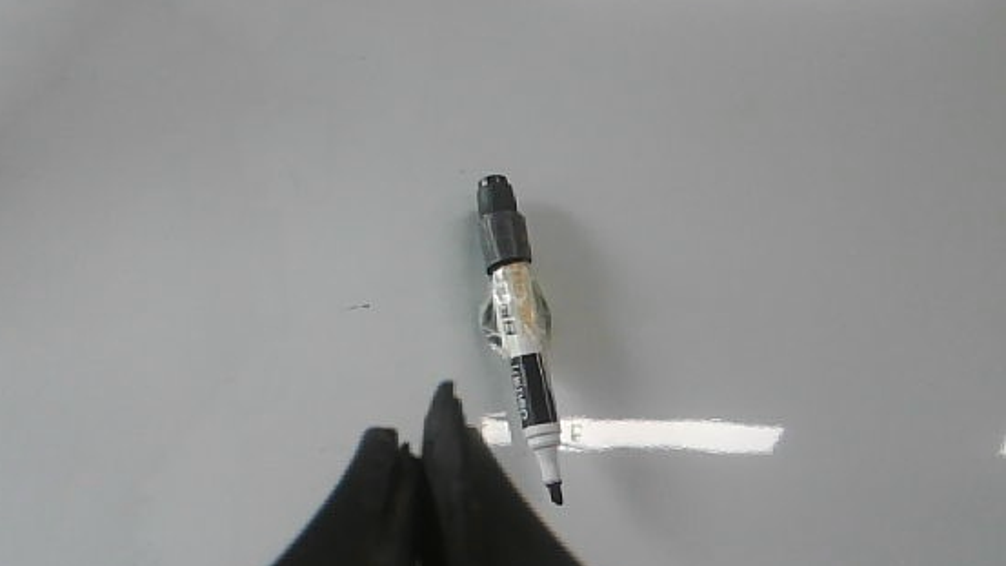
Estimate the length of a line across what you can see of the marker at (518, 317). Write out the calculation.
Physical span ≈ 13.5 cm
Edge pixels: (492, 175), (551, 499)
Apparent span = √((551 - 492)² + (499 - 175)²) = 329 px
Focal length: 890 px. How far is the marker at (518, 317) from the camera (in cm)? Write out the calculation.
Distance from the camera = focal length × physical span / apparent span = 890 × 13.5 / 329 = 36.5 cm
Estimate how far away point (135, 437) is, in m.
0.372
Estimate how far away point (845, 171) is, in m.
0.404
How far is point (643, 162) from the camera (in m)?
0.404
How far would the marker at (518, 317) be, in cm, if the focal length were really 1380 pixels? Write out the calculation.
Distance from the camera = focal length × physical span / apparent span = 1380 × 13.5 / 329 = 56.6 cm
